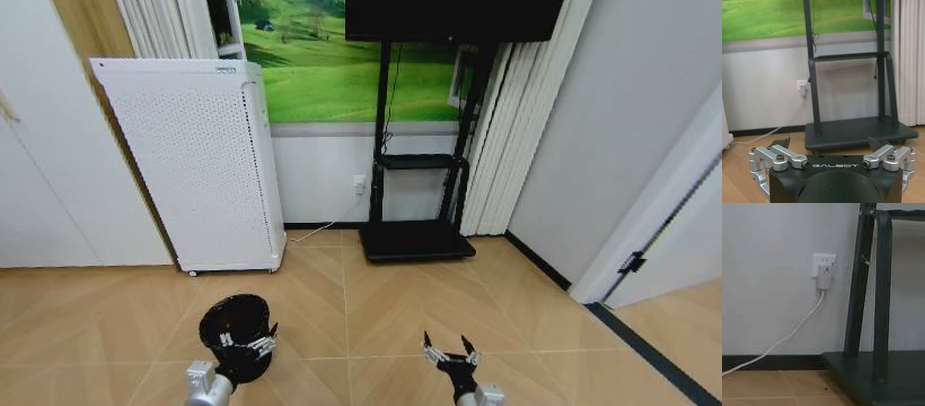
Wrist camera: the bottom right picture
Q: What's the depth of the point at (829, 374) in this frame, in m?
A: 1.456 meters
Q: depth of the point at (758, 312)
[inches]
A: 54.5 inches
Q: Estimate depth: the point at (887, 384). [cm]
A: 118.9 centimeters
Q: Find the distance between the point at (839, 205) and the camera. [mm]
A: 1394 millimeters
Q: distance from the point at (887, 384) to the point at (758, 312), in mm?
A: 510 millimeters
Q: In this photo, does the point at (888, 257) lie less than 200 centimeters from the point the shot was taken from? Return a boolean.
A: True
